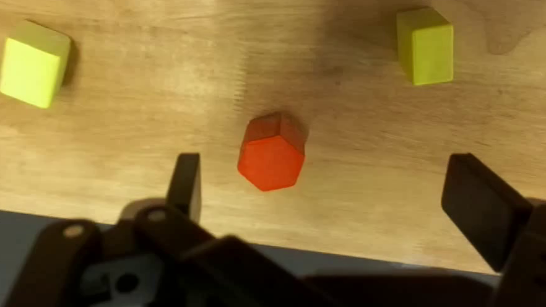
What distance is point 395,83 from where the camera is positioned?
0.259 m

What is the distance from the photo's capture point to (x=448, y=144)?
0.908ft

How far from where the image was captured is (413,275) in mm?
100

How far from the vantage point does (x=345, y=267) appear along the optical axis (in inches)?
12.97

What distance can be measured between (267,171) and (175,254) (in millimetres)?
160

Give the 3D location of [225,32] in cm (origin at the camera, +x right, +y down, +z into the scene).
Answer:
(-2.7, -6.7, 24.7)

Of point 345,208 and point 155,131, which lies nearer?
point 155,131

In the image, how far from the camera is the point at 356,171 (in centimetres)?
28.9

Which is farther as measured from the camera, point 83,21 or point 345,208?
point 345,208

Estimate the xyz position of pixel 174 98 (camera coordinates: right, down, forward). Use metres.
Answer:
(-0.059, -0.033, 0.268)

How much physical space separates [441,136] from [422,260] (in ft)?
0.319

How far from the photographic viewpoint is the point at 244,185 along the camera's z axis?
298mm

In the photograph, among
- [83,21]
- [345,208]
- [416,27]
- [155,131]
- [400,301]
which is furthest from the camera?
[345,208]

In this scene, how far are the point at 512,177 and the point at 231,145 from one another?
0.172 metres

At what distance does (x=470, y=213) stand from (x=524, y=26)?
142 mm

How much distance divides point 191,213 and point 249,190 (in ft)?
0.574

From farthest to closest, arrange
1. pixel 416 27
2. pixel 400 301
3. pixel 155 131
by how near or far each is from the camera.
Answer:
1. pixel 155 131
2. pixel 416 27
3. pixel 400 301

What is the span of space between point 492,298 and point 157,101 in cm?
22.4

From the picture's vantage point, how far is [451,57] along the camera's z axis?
0.697 ft

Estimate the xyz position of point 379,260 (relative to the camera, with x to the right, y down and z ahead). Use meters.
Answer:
(0.073, 0.075, 0.326)

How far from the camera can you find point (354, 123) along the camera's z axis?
0.272 m

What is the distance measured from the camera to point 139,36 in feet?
0.821

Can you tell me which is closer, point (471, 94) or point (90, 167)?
point (471, 94)
